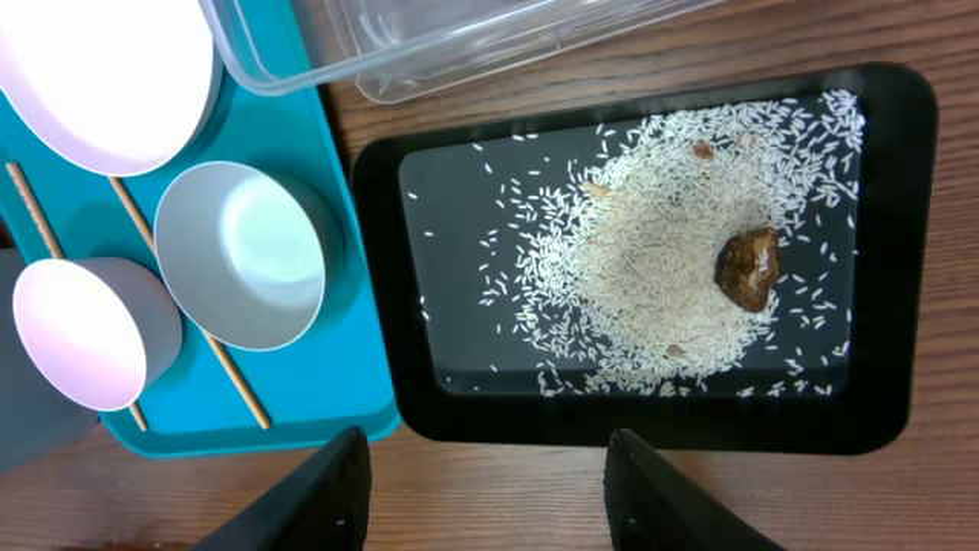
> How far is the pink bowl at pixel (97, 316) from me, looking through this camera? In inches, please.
15.1 in.
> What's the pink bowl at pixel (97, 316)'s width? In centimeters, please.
Around 11.7 cm across.
